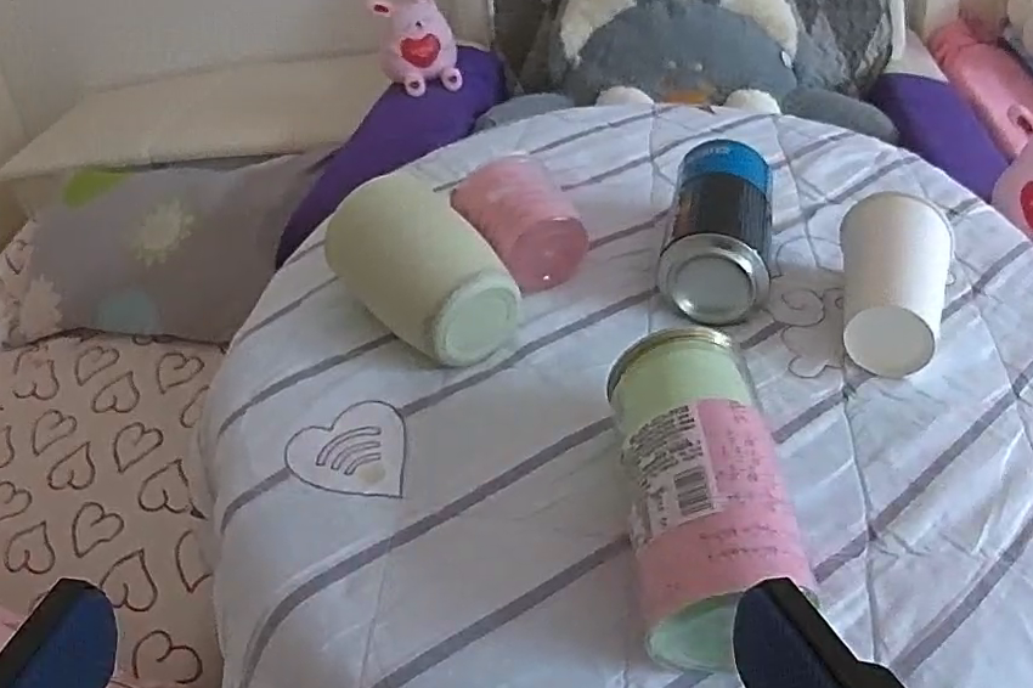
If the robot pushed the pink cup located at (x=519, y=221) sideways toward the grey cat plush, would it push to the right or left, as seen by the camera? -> right
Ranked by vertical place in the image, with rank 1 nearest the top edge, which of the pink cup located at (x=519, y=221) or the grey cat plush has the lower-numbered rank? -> the grey cat plush
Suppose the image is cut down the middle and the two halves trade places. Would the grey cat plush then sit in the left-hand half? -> yes
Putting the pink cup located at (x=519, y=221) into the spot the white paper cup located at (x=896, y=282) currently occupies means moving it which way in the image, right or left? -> right
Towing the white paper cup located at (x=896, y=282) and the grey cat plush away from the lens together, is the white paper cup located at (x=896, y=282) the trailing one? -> yes
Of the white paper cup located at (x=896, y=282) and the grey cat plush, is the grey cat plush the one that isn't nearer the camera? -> yes
